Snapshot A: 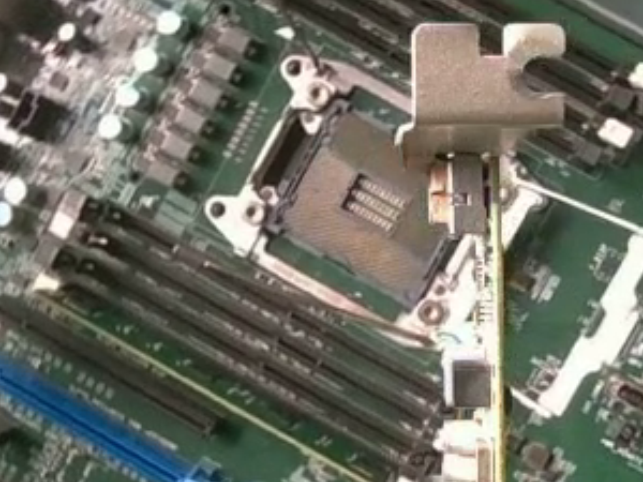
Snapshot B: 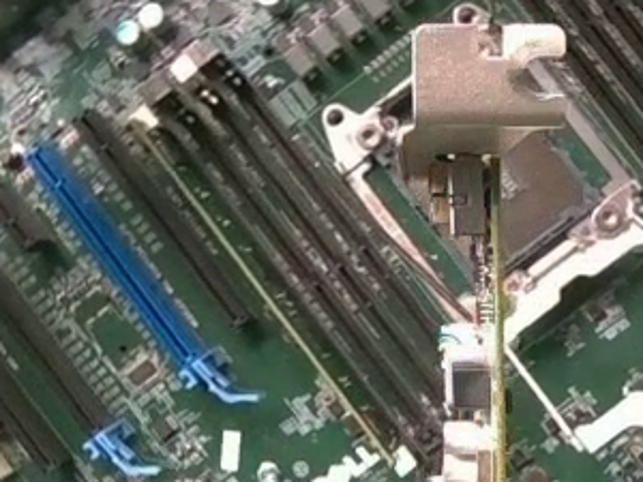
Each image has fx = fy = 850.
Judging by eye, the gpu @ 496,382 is 14 centimetres from the camera.
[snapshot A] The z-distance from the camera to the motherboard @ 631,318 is 22 centimetres.
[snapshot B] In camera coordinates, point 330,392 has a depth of 29 centimetres.
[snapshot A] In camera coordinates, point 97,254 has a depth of 30 centimetres.
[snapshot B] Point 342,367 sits 28 centimetres from the camera.
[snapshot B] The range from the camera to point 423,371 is 28 centimetres.
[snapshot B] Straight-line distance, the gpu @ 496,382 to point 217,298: 16 centimetres.
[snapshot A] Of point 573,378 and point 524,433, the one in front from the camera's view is point 573,378.
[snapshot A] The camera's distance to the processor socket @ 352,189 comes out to 29 centimetres.
